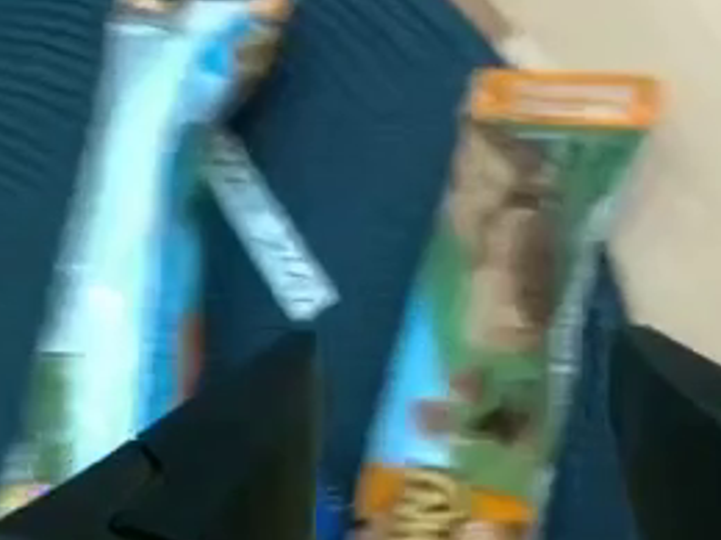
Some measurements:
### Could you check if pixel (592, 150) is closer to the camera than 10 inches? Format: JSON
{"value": true}

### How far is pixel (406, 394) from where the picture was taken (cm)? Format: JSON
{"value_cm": 16.4}

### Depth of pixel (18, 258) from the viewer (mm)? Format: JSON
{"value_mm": 220}

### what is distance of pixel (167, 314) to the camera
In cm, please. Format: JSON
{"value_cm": 18.1}

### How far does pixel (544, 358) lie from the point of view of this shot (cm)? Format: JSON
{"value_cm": 16.3}

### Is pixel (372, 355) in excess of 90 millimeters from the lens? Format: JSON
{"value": true}

